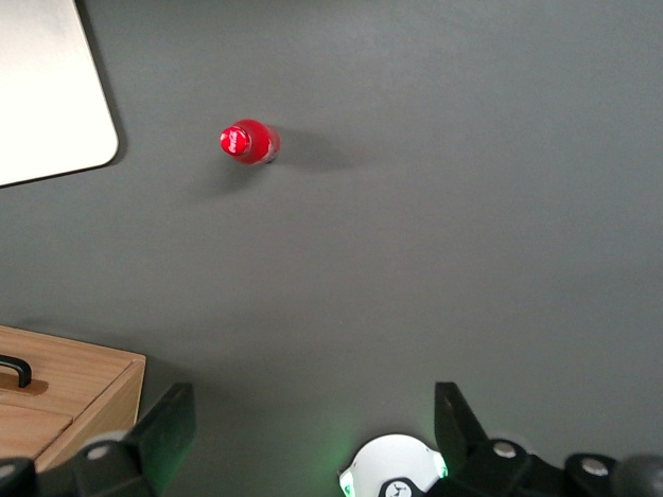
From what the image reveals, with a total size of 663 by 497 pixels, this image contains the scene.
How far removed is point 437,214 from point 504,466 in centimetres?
56.1

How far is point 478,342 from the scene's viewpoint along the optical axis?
2.223 feet

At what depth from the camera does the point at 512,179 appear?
61.6cm

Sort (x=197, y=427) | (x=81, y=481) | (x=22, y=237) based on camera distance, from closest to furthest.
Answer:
(x=81, y=481), (x=22, y=237), (x=197, y=427)

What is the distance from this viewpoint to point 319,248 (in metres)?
0.63

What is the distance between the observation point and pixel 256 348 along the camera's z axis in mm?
660

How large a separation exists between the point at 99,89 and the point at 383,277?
19.26 inches

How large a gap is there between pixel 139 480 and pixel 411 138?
580 millimetres

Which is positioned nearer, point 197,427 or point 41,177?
point 41,177

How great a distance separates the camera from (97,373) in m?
0.58

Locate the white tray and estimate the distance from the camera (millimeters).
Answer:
[45, 90], 561 millimeters

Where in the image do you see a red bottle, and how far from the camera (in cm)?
[248, 141], 45.4 cm

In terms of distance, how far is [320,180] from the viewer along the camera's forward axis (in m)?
0.61

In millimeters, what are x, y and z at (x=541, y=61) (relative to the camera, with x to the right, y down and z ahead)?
(301, -268, 578)

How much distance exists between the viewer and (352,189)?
2.008ft

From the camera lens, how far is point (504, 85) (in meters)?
0.58

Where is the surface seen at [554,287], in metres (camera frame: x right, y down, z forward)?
(0.363, 0.064, 0.659)

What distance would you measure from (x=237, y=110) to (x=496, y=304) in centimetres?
50.3
